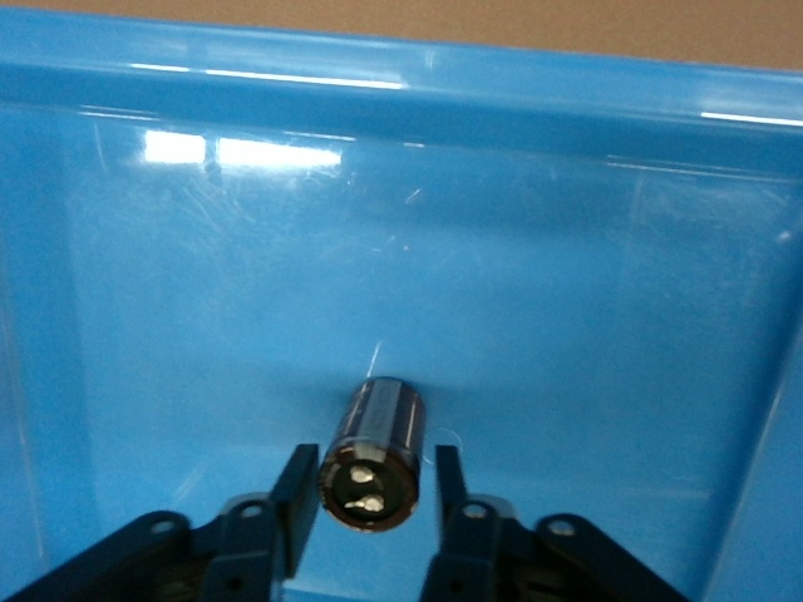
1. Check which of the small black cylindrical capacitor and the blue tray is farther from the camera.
I'd go with the blue tray.
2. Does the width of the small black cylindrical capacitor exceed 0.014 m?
yes
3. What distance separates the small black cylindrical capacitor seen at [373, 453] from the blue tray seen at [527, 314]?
0.073 m or so.
